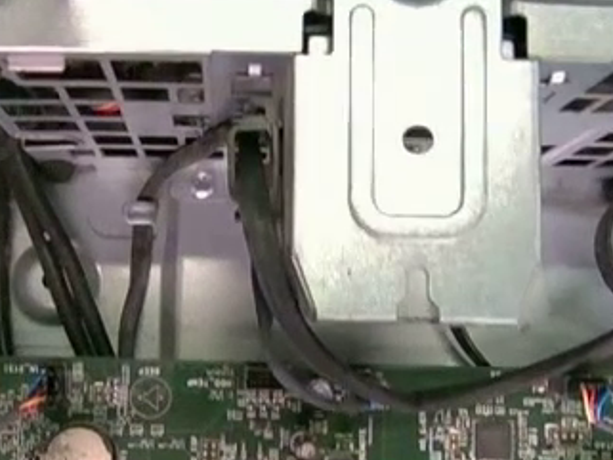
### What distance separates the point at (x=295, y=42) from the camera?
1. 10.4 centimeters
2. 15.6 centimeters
2.

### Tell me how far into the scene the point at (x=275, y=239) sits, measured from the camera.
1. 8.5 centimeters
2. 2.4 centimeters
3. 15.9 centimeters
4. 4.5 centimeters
3.

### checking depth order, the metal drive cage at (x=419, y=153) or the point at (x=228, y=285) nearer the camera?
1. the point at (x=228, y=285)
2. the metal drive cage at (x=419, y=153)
2.

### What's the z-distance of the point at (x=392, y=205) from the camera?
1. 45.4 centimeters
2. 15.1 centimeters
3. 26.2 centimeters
2.

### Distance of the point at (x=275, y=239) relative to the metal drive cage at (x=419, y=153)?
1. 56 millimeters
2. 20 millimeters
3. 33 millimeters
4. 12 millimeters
3.

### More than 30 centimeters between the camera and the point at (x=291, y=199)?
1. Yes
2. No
2.

